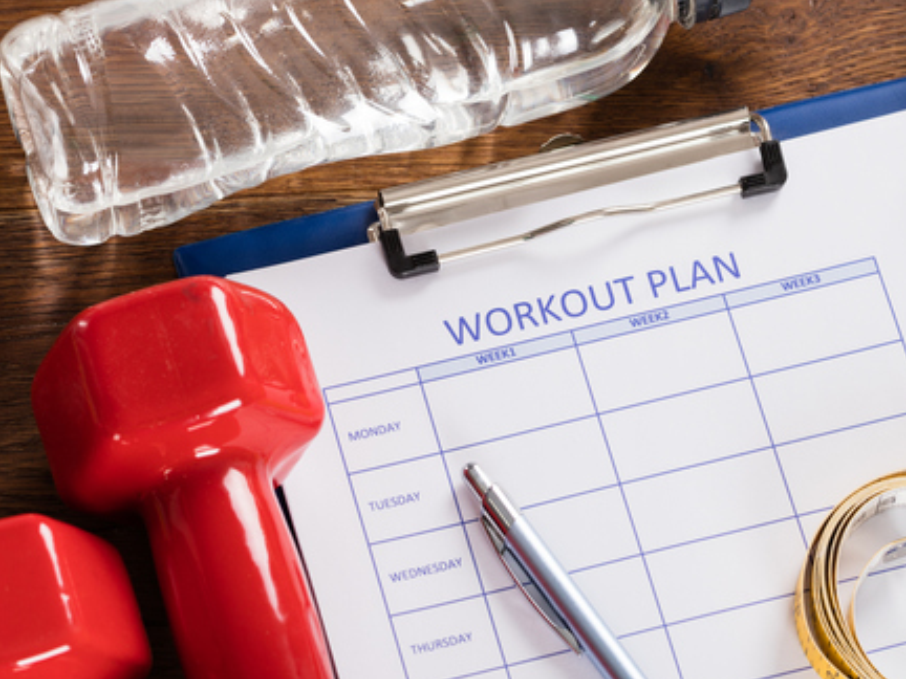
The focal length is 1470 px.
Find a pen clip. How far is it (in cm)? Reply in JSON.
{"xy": [527, 583], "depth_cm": 40.4}
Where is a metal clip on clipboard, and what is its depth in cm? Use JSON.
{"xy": [567, 181], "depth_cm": 42.1}
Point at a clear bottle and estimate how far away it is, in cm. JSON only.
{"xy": [372, 42], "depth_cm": 43.0}
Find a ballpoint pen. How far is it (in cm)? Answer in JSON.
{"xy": [607, 656], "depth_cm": 39.3}
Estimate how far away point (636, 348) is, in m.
0.417
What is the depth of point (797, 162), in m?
0.426
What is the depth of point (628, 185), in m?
0.424
